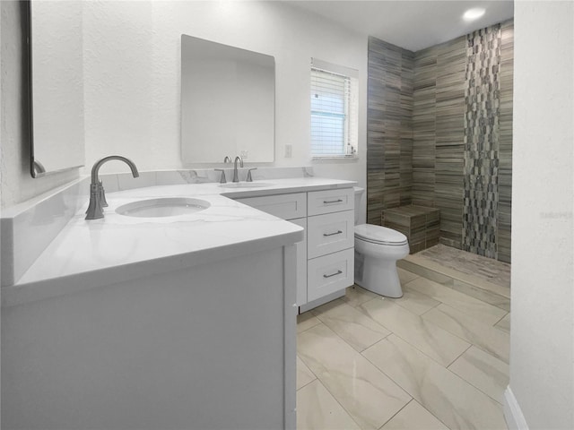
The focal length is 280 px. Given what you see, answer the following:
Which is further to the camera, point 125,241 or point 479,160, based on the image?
point 479,160

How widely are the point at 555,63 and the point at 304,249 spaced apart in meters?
1.40

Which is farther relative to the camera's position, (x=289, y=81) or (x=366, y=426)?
(x=289, y=81)

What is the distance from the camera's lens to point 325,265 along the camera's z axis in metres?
1.97

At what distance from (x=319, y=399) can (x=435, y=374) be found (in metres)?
0.61

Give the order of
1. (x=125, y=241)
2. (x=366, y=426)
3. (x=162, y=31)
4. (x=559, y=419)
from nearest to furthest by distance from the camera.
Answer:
(x=125, y=241) → (x=559, y=419) → (x=366, y=426) → (x=162, y=31)

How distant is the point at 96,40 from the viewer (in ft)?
5.05

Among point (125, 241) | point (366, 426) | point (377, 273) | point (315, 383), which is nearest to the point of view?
point (125, 241)

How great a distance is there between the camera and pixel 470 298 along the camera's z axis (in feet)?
7.10

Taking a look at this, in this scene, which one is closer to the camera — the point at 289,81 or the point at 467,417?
the point at 467,417

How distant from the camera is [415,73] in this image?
3.29 m

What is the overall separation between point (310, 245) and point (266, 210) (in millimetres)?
430

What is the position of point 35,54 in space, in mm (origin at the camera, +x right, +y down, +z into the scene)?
(-556, -356, 611)

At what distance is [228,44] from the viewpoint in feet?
6.74

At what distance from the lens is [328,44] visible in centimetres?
256

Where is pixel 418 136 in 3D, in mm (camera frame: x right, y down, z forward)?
(1588, -948, 3340)

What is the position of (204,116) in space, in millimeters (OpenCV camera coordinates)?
(-588, -710, 1980)

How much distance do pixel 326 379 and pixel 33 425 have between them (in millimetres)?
1217

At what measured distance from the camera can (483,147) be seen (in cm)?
281

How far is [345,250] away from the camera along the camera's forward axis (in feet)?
6.84

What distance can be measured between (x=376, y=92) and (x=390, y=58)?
0.49 metres

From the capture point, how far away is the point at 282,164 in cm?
239

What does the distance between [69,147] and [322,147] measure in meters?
2.08
